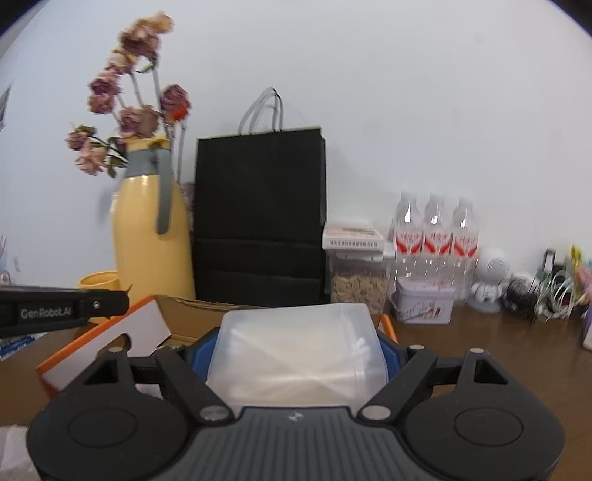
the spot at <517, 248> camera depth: 49.2 cm
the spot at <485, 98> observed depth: 42.1 cm
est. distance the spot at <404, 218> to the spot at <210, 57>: 60.2 cm
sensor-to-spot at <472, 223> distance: 46.7 cm
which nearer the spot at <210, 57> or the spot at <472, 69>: The spot at <472, 69>
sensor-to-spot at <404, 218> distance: 51.2 cm
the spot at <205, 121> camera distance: 55.9 cm
